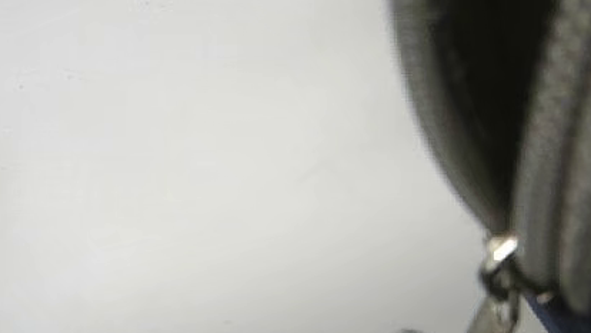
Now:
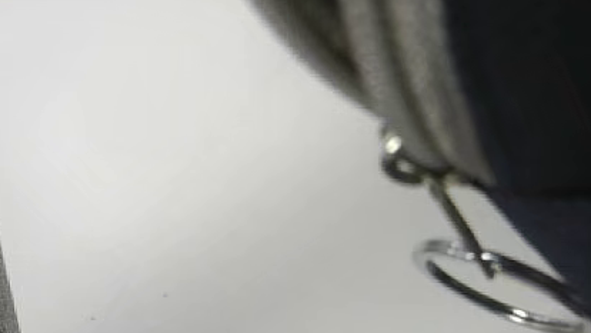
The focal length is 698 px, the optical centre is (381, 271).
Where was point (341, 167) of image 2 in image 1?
[357, 261]
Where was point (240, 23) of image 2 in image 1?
[285, 106]
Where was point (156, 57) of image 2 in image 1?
[195, 119]
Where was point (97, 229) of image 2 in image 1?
[96, 268]
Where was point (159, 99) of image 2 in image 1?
[189, 157]
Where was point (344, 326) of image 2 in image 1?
out of view
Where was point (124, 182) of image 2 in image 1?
[136, 228]
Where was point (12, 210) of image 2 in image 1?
[12, 231]
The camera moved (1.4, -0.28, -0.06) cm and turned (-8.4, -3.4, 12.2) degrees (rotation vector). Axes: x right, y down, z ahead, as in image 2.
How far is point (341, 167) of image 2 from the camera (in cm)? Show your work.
Same point in image 1: (357, 261)
Lens distortion: small
With the camera's turn undone = (357, 261) rotated by (8.4, 3.4, -12.2) degrees = (386, 159)
Disparity in x = 386 − 341 = 45 px
Pixels from centre = 386 − 381 = 5 px
Depth = (focal length × move right − pixels from centre × move ahead) / disparity = (698 × 1.4 − 5 × (-0.06)) / 45 = (977.2 − (-0.3)) / 45 = 977.5 / 45 = 21.7 cm
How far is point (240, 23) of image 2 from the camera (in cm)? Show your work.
Same point in image 1: (285, 106)
Lens distortion: small
With the camera's turn undone = (285, 106) rotated by (8.4, 3.4, -12.2) degrees = (278, 17)
Disparity in x = 278 − 240 = 38 px
Pixels from centre = 278 − 381 = -103 px
Depth = (focal length × move right − pixels from centre × move ahead) / disparity = (698 × 1.4 − (-103) × (-0.06)) / 38 = (977.2 − 6.18) / 38 = 971.02 / 38 = 25.6 cm
